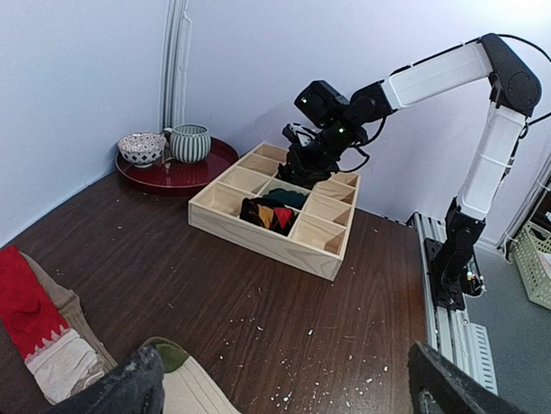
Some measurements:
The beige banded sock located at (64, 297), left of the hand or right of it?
left
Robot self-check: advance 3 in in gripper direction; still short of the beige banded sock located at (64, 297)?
yes
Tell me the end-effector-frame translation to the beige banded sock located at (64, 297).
left 11.1 in; down 5.1 in; forward 5.8 in
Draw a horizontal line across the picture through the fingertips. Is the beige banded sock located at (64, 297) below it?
no
